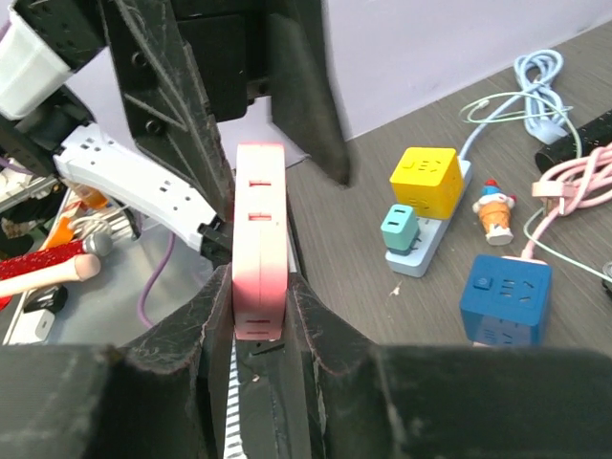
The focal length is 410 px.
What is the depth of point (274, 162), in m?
0.139
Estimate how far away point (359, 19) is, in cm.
65.3
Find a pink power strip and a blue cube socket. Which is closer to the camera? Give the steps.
Pink power strip: pixel (261, 220), depth ~ 12.7 cm
Blue cube socket: pixel (506, 294), depth ~ 33.8 cm
Depths: 12.7 < 33.8
Closer: pink power strip
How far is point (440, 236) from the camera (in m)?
0.493
